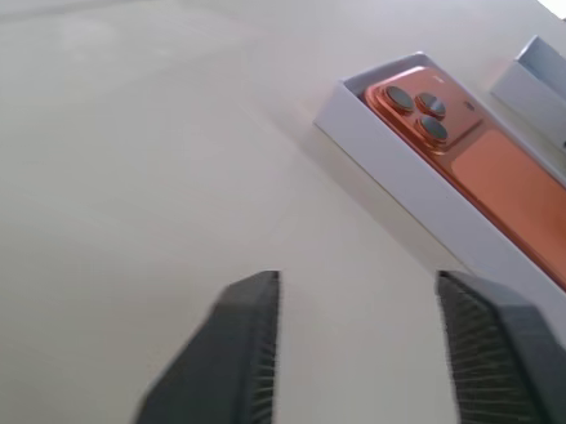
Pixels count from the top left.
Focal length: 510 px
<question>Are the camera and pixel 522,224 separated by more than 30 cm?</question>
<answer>no</answer>
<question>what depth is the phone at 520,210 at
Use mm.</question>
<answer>216 mm</answer>
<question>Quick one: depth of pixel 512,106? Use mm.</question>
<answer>359 mm</answer>
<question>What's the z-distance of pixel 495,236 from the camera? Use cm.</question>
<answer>19.9 cm</answer>
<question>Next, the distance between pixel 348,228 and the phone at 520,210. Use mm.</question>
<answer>83 mm</answer>
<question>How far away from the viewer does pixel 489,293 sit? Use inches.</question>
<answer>3.2 in</answer>
